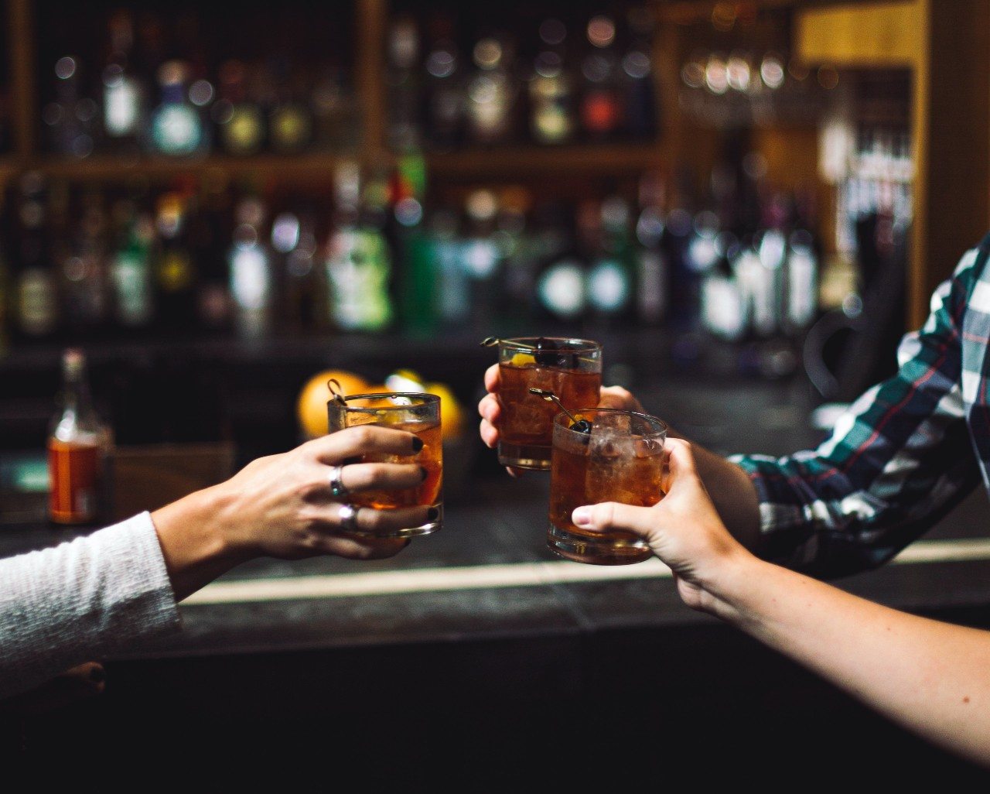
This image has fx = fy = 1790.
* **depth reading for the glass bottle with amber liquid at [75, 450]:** 1.63m
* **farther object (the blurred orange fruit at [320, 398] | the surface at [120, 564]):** The blurred orange fruit at [320, 398]
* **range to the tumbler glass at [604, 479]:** 1.23m
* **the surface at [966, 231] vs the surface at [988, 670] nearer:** The surface at [988, 670]
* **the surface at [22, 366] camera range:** 2.68m
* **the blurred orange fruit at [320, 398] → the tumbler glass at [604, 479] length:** 0.66m
